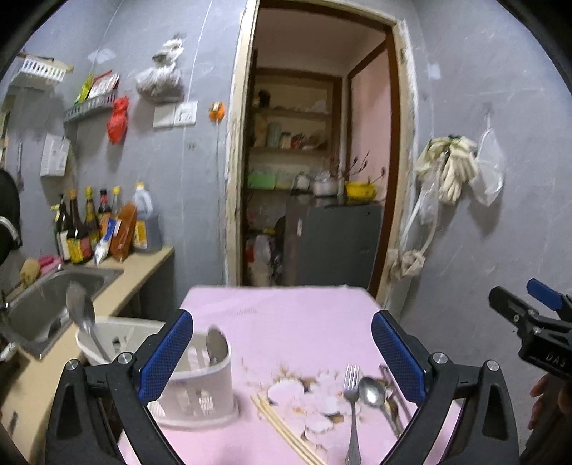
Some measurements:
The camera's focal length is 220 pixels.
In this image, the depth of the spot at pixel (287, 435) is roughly 20 centimeters.
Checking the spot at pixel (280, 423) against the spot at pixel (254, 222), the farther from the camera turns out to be the spot at pixel (254, 222).
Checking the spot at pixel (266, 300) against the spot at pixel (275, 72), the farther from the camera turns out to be the spot at pixel (275, 72).
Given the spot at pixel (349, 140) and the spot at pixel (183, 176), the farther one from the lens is the spot at pixel (349, 140).
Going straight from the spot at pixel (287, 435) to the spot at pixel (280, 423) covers 2 centimeters.
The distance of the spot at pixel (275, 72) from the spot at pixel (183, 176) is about 168 centimeters.
